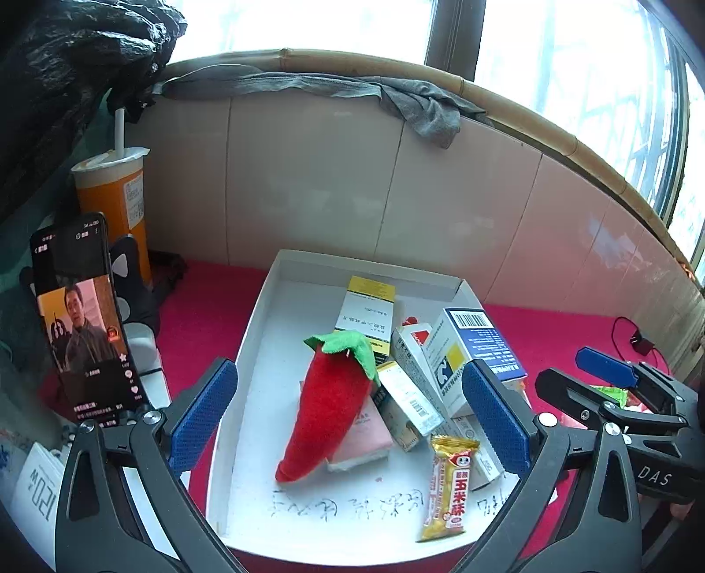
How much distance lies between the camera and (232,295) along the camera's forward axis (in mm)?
301

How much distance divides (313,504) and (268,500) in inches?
1.26

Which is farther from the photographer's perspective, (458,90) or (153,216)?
(153,216)

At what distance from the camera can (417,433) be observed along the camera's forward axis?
0.171 meters

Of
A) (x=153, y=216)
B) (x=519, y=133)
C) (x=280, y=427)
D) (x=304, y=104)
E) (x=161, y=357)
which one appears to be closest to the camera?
(x=280, y=427)

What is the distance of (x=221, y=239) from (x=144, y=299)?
16.7cm

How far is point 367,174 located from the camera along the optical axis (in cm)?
29.0

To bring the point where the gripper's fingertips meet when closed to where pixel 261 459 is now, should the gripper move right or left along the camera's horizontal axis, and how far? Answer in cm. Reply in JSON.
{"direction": "left", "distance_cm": 6.4}

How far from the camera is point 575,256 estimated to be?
0.351m

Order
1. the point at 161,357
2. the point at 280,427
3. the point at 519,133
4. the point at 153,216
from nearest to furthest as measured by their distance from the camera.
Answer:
the point at 280,427 → the point at 161,357 → the point at 519,133 → the point at 153,216

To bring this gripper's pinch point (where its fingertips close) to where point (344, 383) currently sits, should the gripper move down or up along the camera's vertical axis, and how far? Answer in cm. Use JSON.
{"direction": "down", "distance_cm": 2.3}

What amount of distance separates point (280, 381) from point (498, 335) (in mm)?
192

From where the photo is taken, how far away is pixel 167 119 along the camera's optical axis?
22.8cm

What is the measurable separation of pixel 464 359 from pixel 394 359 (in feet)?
0.307

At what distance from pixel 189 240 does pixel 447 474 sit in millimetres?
392

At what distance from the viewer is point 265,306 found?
26.9 centimetres

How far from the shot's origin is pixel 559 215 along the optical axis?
0.311m

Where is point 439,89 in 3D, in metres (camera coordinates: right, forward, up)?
(0.103, 0.234, 0.225)

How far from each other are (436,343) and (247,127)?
0.975 feet

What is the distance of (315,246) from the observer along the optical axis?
0.341 m

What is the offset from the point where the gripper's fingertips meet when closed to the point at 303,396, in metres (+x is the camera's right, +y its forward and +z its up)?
(-0.027, 0.024, -0.031)

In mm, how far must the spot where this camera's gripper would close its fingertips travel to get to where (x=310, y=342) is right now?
58

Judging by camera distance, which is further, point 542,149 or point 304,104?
point 542,149

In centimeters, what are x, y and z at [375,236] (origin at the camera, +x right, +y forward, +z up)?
(3.3, 33.5, 6.5)

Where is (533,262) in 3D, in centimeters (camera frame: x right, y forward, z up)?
(29.3, 35.9, 4.1)

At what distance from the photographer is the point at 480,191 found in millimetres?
299

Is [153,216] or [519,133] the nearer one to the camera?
[519,133]
